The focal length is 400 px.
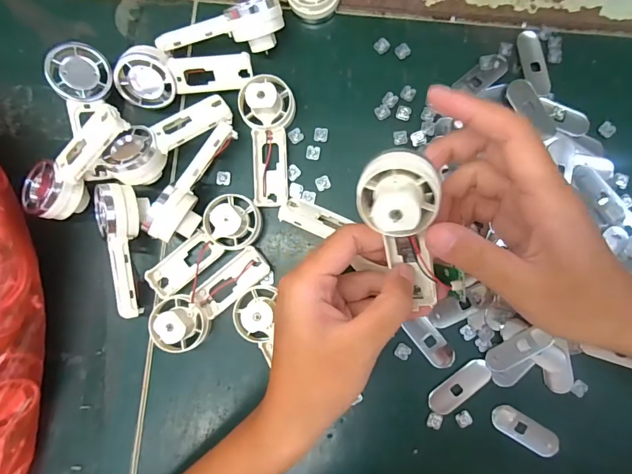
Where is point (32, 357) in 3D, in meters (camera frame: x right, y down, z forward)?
(-0.196, 0.084, 0.294)

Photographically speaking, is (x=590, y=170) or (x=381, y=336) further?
(x=590, y=170)

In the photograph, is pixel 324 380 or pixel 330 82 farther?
pixel 330 82

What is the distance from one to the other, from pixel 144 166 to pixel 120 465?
0.22 meters

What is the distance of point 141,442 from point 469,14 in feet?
1.32

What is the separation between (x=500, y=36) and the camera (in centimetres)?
29.4

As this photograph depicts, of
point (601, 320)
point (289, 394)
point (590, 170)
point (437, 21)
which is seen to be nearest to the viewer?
point (601, 320)

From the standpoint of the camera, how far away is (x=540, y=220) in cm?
18.0

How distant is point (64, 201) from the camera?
0.29 meters

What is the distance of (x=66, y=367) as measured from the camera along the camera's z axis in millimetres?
314

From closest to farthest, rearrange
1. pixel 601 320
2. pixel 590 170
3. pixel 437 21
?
pixel 601 320, pixel 590 170, pixel 437 21

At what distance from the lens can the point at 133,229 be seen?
0.29 metres

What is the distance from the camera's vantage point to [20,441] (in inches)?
11.70

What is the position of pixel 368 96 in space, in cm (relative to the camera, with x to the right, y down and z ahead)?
(4.0, -10.6, 30.4)

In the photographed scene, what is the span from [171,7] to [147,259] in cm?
19.7

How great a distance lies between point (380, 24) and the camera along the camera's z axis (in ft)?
1.01

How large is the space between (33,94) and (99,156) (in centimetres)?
10.1

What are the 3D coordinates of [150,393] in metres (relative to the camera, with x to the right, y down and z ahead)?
(-0.122, 0.116, 0.308)

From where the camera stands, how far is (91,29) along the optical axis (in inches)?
12.76

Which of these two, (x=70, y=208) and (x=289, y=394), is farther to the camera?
(x=70, y=208)

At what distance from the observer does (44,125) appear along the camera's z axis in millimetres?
325

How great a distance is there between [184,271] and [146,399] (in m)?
0.10

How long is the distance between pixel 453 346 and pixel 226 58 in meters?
0.26
